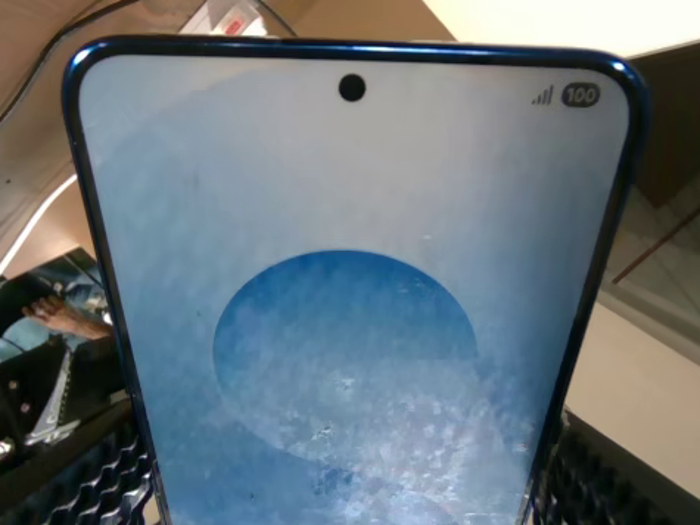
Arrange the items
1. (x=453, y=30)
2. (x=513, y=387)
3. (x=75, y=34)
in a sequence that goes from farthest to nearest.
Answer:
(x=453, y=30)
(x=75, y=34)
(x=513, y=387)

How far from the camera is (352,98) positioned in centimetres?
6.3

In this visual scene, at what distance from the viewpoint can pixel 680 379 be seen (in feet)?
5.99

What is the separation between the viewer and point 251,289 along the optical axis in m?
0.07

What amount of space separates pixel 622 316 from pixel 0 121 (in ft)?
7.95

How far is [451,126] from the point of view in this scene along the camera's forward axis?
0.06 metres

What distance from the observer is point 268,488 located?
0.298 feet

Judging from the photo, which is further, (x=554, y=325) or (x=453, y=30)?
(x=453, y=30)

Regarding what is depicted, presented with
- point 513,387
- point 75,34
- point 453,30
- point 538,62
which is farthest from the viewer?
point 453,30

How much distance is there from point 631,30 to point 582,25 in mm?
75

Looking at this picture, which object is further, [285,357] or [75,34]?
[75,34]

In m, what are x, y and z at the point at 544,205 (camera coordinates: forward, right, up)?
(0.068, 0.028, 0.008)

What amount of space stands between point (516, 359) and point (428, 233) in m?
0.03

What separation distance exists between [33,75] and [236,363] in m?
0.37

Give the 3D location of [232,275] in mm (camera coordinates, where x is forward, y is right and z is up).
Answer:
(73, -18, -2)

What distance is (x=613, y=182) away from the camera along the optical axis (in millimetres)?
66

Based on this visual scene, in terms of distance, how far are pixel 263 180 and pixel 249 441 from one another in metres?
0.05

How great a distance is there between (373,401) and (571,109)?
54mm

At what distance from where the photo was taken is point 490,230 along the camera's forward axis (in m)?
0.07

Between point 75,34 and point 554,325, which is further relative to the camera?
point 75,34

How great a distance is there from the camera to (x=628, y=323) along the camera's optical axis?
7.148 ft

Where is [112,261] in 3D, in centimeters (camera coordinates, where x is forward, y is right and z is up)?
(7.3, -3.6, 0.0)

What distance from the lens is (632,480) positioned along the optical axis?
65 millimetres
